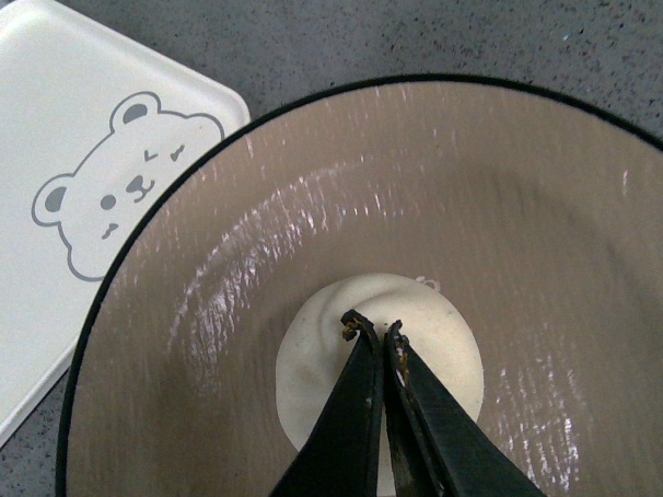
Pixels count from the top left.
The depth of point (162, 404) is 151 mm.
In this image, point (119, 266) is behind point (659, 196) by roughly 33 mm.
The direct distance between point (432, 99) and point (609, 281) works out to 85 mm.
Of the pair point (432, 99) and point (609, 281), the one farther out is point (432, 99).
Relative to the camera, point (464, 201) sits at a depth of 161 mm.
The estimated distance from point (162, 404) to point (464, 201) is 130 mm.
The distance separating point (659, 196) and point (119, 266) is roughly 178 mm.
